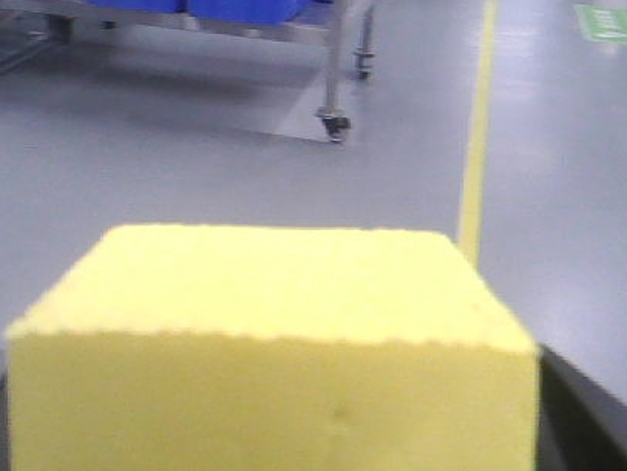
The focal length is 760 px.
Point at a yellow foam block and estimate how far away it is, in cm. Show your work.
Position in the image: (252, 408)
Edges: (11, 406), (536, 406)
Size in pixels = 536 - 11 = 525 px
Real size ≈ 5.3 cm
Depth = focal length × real size / size in pixels = 760 × 5.3 / 525 = 7.7 cm
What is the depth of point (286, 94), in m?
2.938
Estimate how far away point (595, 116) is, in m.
2.814
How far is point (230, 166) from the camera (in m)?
2.378
